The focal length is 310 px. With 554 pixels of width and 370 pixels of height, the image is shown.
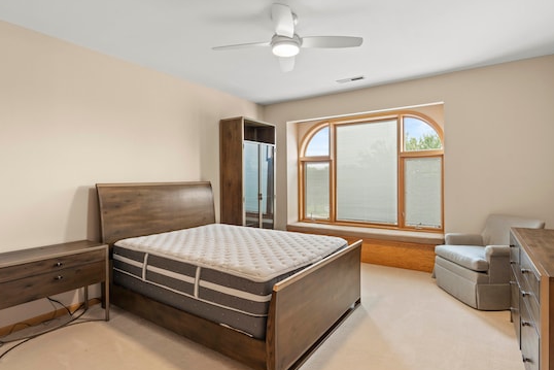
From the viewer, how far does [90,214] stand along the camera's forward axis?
3.20 meters

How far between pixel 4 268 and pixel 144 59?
8.01 ft

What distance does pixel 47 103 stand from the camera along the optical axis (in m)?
2.86

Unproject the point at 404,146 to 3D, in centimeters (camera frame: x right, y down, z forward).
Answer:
(202, -60, 492)

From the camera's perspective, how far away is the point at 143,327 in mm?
2663

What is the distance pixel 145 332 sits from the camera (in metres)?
2.57

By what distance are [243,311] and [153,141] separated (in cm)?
266

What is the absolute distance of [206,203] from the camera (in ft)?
14.2

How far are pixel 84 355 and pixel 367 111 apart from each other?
4470mm

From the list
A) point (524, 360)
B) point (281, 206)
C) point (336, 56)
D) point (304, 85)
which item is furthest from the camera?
point (281, 206)

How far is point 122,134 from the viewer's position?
3.49 meters

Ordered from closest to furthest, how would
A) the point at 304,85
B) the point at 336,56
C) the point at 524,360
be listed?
the point at 524,360 → the point at 336,56 → the point at 304,85

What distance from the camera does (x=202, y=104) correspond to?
177 inches

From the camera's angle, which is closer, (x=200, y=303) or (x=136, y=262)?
(x=200, y=303)

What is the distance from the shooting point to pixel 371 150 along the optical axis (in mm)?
5235

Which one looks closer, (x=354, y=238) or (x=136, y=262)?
(x=136, y=262)

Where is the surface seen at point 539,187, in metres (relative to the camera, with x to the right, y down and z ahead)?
(3.02, 0.03, 3.59)

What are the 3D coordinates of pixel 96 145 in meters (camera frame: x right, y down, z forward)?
(-1.93, -0.41, 3.25)

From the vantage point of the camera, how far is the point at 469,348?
2324 mm

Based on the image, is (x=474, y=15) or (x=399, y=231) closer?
(x=474, y=15)

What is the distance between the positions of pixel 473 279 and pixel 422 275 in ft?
3.57

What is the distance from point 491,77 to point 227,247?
3755 millimetres

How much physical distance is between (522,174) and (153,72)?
462 centimetres
